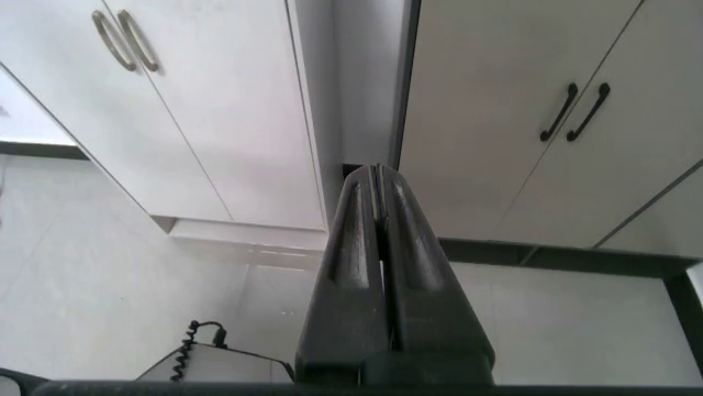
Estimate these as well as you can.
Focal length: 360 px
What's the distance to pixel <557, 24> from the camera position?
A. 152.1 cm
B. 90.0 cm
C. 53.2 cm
C

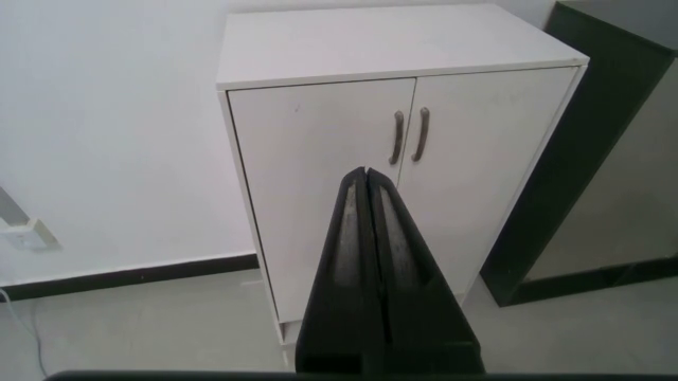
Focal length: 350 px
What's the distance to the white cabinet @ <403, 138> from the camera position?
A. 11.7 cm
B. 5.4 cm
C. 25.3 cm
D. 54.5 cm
D

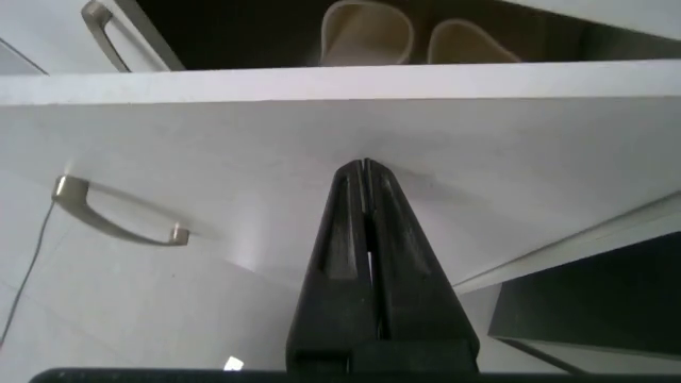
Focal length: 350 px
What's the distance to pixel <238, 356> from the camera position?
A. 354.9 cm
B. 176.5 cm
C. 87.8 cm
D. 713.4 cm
C

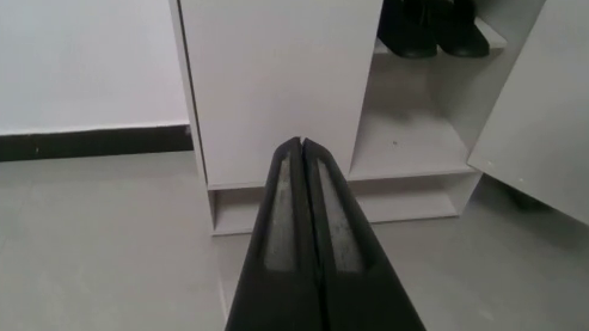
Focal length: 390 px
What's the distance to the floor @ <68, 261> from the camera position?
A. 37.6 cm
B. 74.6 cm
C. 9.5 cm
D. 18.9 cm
B

